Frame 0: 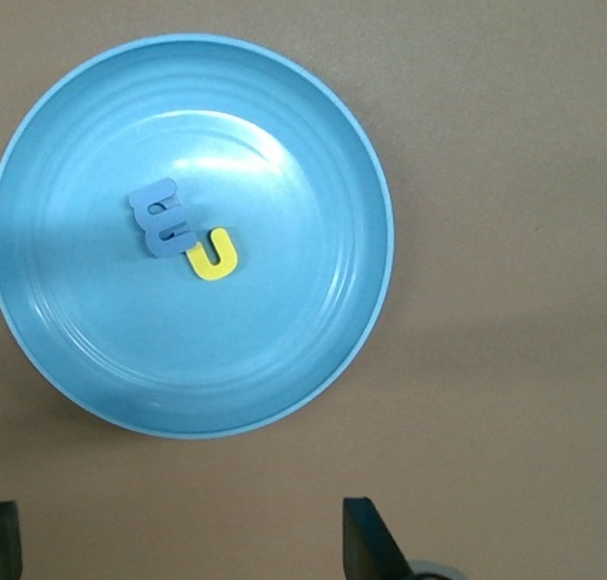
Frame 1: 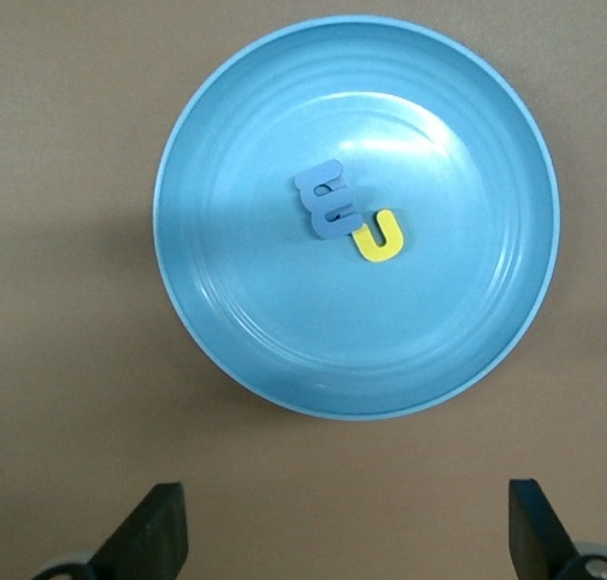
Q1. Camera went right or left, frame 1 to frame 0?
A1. right

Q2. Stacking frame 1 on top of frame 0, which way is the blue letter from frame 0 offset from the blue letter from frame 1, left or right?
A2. left

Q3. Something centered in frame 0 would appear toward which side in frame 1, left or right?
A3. right

